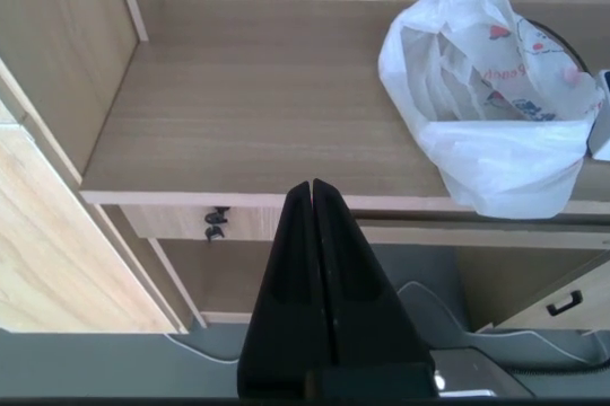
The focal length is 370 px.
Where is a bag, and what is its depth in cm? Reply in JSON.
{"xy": [489, 102], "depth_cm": 55.5}
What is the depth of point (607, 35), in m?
0.655
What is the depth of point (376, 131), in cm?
52.6
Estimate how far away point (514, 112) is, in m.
0.526
